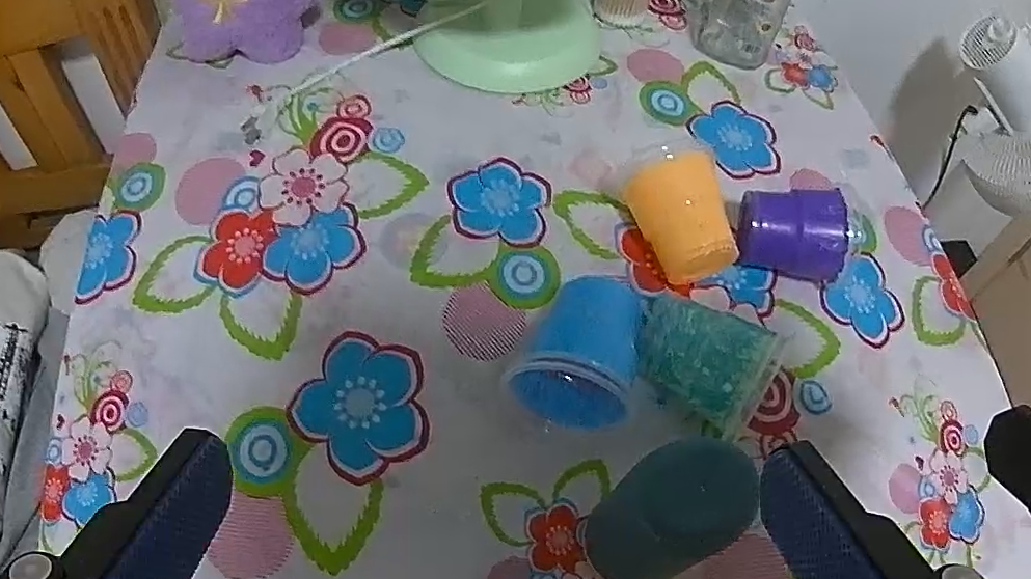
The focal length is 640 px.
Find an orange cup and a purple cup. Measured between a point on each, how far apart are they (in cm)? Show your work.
Orange cup: pixel (683, 215), depth ≈ 40.9 cm
Purple cup: pixel (797, 230), depth ≈ 40.6 cm
Difference across the image ≈ 8.6 cm
Depth difference = 40.9 - 40.6 = 0.3 cm
Total distance = sqrt(difference across the image^2 + depth difference^2) = sqrt(8.6^2 + 0.3^2) = 8.6 cm
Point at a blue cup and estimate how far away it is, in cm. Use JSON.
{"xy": [579, 355], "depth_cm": 32.7}
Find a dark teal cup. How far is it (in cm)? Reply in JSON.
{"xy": [668, 511], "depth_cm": 24.8}
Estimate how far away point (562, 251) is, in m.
0.452
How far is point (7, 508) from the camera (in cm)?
41.4
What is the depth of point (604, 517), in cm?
29.6
